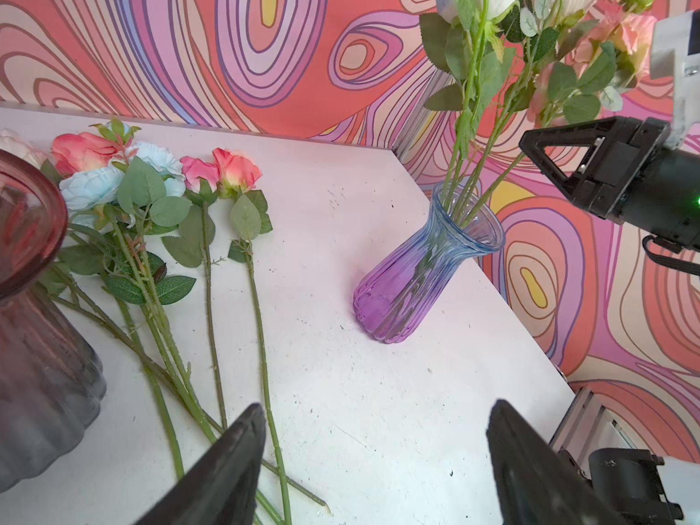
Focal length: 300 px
<question>would 53 cm of forward travel leave the gripper short of the green stem at 250,263
True or false?</question>
<answer>false</answer>
<question>What is the Euclidean distance from the gripper fingertips to the purple vase at 397,292?</question>
<answer>about 31 cm</answer>
<question>what sideways move puts the gripper in line with the green stem at 250,263?</question>
<answer>17 cm left</answer>
